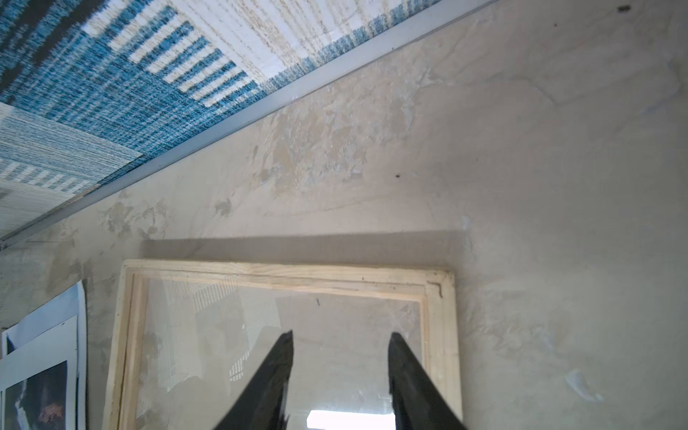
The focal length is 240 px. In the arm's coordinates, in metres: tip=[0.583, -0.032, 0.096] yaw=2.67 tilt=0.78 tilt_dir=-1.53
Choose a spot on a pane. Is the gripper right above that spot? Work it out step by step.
Pane: pixel (223, 335)
Spot straight below the gripper: (385, 314)
Error right in the image ≈ -0.150 m
Error up in the image ≈ -0.028 m
Image right, in the arm's axes = (cos(yaw), sin(yaw)) = (cos(2.67), sin(2.67)) = (-0.891, 0.454)
Image up, in the arm's axes = (-sin(yaw), cos(yaw)) = (-0.454, -0.891)
Move = error right · image right + error up · image up = -0.150 · (-0.891, 0.454) + (-0.028) · (-0.454, -0.891) = (0.146, -0.043) m
Target = tip + move = (0.583, -0.032) + (0.146, -0.043) = (0.729, -0.075) m
Distance to move = √(0.146² + (-0.043)²) = 0.152 m
Lined up (within 0.02 m)? 0.152 ≥ 0.02, so no
